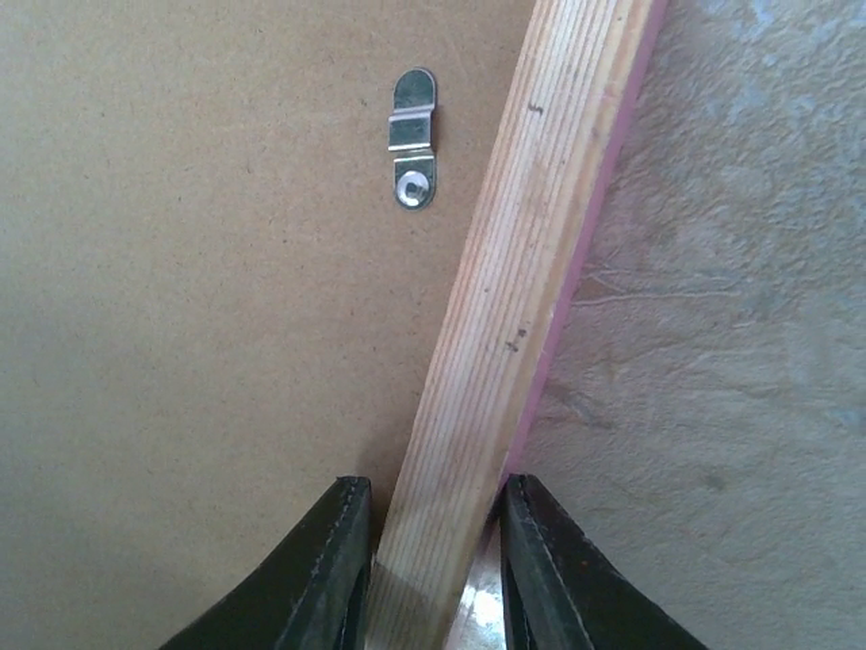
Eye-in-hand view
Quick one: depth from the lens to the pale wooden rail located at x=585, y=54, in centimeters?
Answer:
8.2 centimeters.
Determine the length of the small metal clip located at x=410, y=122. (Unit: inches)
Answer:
1.0 inches.
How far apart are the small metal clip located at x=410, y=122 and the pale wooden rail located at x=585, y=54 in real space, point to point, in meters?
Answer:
0.033 meters.
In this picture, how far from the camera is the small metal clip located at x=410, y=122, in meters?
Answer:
0.099 meters.
